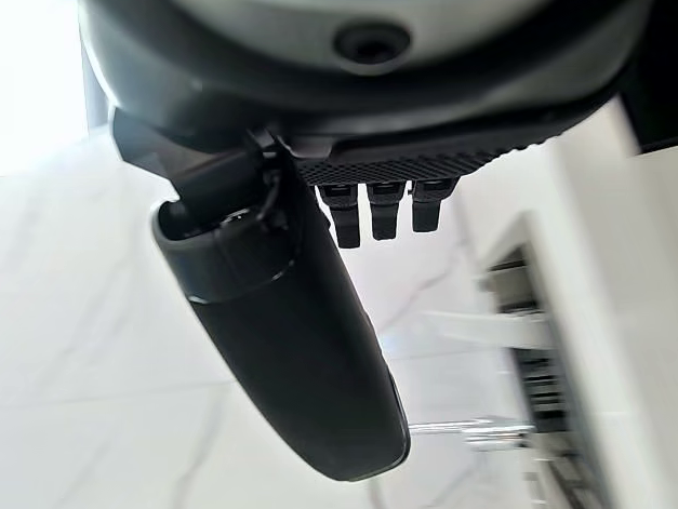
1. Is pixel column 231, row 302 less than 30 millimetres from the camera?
Nope
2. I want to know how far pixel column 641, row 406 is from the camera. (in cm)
17.0 centimetres, roughly.
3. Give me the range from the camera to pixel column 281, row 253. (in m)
0.064 metres.
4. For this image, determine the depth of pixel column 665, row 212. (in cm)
Pixel column 665, row 212 sits about 20.7 centimetres away.
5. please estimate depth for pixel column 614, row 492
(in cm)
The depth is 17.3 centimetres.
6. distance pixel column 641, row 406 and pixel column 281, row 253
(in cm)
roughly 22.1 centimetres
